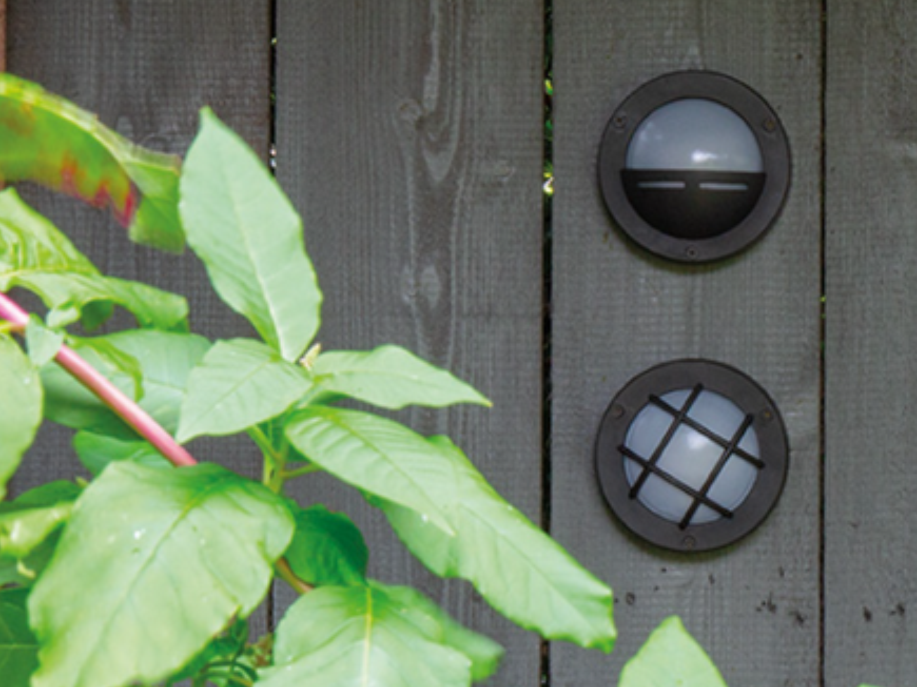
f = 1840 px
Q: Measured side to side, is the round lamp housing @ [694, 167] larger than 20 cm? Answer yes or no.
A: No.
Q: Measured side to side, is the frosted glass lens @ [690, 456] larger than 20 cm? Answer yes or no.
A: No.
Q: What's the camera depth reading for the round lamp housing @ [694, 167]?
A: 133 cm.
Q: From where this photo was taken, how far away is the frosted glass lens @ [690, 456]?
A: 133 cm.
